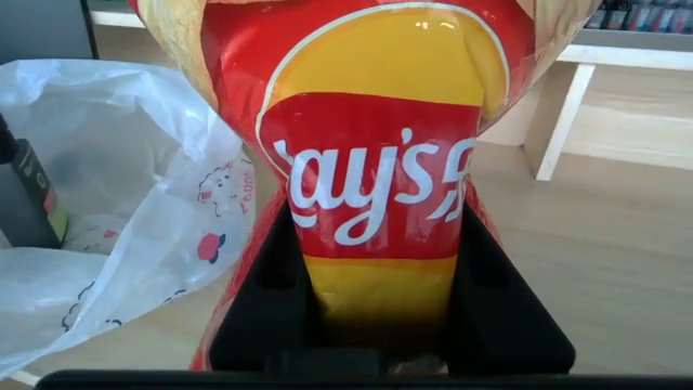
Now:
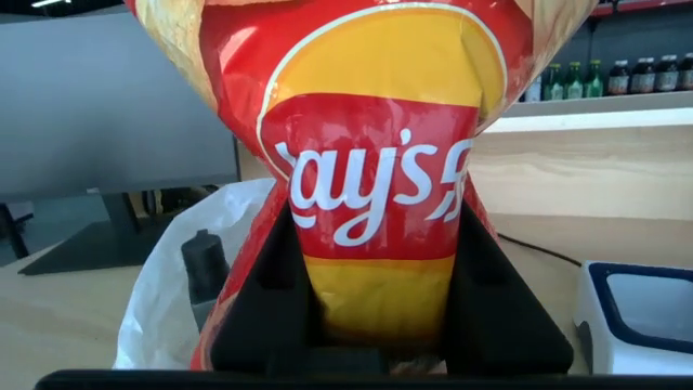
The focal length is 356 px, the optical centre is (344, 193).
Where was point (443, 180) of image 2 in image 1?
on the gripper
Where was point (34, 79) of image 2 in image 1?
out of view
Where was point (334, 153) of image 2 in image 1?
moved
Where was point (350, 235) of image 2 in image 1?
moved
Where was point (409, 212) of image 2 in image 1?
moved
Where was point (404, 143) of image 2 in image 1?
moved
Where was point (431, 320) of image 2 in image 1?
on the gripper
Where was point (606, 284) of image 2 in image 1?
hidden
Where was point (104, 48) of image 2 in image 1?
out of view
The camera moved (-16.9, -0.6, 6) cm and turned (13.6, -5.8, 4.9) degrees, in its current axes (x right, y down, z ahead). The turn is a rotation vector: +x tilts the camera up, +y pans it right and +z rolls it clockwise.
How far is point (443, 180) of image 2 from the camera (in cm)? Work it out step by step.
Match in image 1: it moves with the camera, so can't triangulate
Estimated depth: about 6.7 cm
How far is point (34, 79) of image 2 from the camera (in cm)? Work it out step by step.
Match in image 1: out of view, so can't triangulate
Estimated depth: about 61.3 cm
